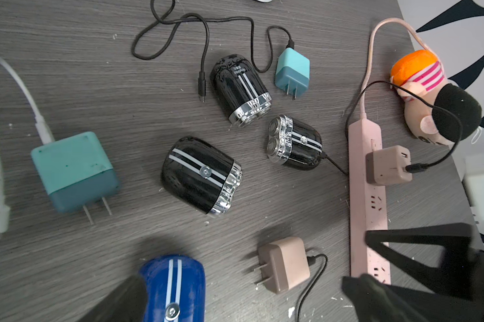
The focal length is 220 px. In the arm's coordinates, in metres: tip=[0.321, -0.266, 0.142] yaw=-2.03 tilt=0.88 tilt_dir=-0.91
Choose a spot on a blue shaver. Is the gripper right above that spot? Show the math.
Blue shaver: at (173, 301)
Going straight down, the gripper lands at: (192, 264)
Offset right in the image ≈ -0.014 m
Offset up in the image ≈ -0.021 m
Image right, in the arm's axes = (cos(yaw), sin(yaw)) = (cos(-2.03), sin(-2.03)) = (-0.443, -0.896)
Image up, in the arm's axes = (-sin(yaw), cos(yaw)) = (0.896, -0.443)
Move = offset right · image right + offset up · image up = -0.014 · (-0.443, -0.896) + (-0.021) · (0.896, -0.443) = (-0.013, 0.022) m
Target = tip + move = (0.321, -0.266) + (-0.013, 0.022) = (0.308, -0.244) m
Length of the move = √((-0.013)² + 0.022²) = 0.026 m
Lined up (within 0.02 m)? 0.026 ≥ 0.02, so no
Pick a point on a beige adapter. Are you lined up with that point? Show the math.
Beige adapter: at (389, 165)
Going straight down, the gripper lands at: (192, 264)
Offset right in the image ≈ 0.234 m
Offset up in the image ≈ 0.100 m
Image right, in the arm's axes = (cos(yaw), sin(yaw)) = (cos(-2.03), sin(-2.03)) = (-0.443, -0.896)
Image up, in the arm's axes = (-sin(yaw), cos(yaw)) = (0.896, -0.443)
Move = offset right · image right + offset up · image up = 0.234 · (-0.443, -0.896) + 0.100 · (0.896, -0.443) = (-0.014, -0.254) m
Target = tip + move = (0.321, -0.266) + (-0.014, -0.254) = (0.307, -0.520) m
Length of the move = √((-0.014)² + (-0.254)²) = 0.254 m
Lined up (within 0.02 m)? 0.254 ≥ 0.02, so no
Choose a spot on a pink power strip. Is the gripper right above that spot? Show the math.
Pink power strip: at (364, 192)
Going straight down, the gripper lands at: (192, 264)
Offset right in the image ≈ 0.231 m
Offset up in the image ≈ 0.073 m
Image right, in the arm's axes = (cos(yaw), sin(yaw)) = (cos(-2.03), sin(-2.03)) = (-0.443, -0.896)
Image up, in the arm's axes = (-sin(yaw), cos(yaw)) = (0.896, -0.443)
Move = offset right · image right + offset up · image up = 0.231 · (-0.443, -0.896) + 0.073 · (0.896, -0.443) = (-0.037, -0.239) m
Target = tip + move = (0.321, -0.266) + (-0.037, -0.239) = (0.284, -0.505) m
Length of the move = √((-0.037)² + (-0.239)²) = 0.242 m
Lined up (within 0.02 m)? 0.242 ≥ 0.02, so no
